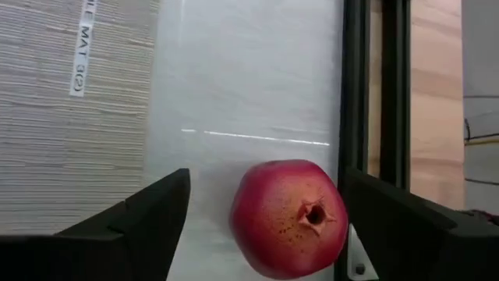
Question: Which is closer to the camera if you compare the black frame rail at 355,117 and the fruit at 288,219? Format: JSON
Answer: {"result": "fruit"}

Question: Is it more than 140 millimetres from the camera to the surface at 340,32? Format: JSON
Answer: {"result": true}

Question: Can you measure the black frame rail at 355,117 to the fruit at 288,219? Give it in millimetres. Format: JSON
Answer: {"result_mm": 146}

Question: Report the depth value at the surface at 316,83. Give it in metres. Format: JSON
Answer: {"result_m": 0.254}

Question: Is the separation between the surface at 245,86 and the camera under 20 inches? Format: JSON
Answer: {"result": true}

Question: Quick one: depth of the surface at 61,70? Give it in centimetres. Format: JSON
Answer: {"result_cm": 18.8}

